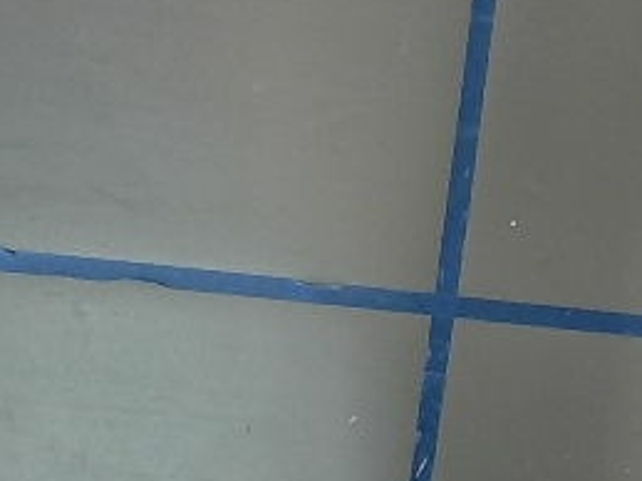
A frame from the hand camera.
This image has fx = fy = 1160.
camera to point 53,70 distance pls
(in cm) 49.1 centimeters
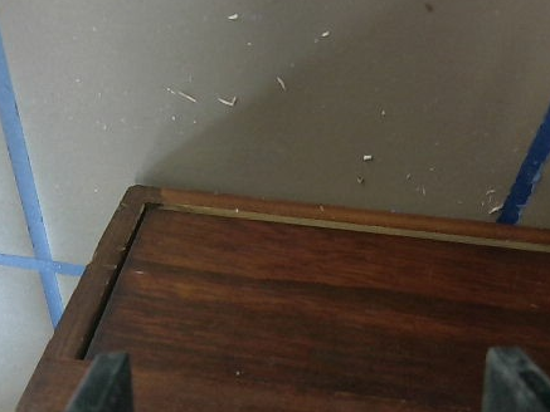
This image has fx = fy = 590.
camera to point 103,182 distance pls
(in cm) 29.3 centimeters
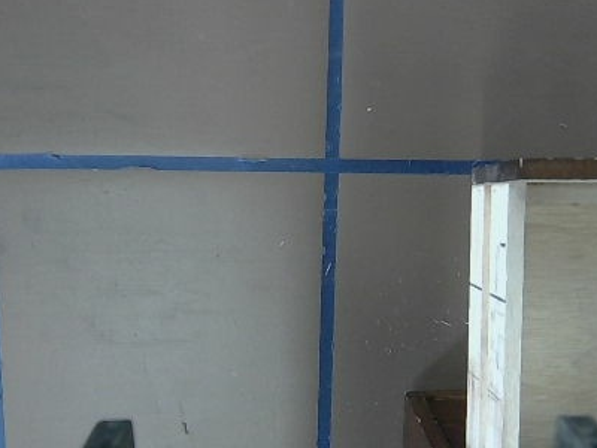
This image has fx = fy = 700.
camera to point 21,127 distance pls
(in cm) 47.5 centimeters
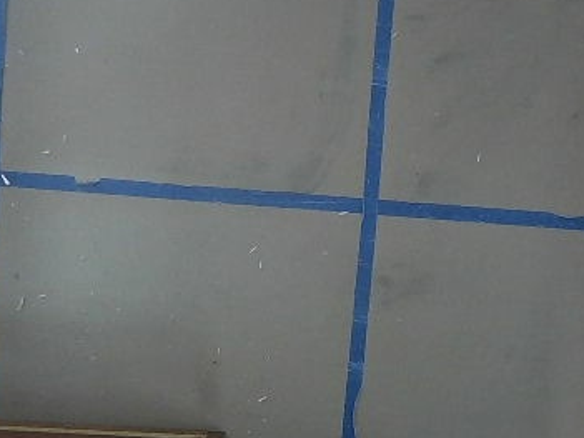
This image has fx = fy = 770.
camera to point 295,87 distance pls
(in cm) 49.6 centimeters
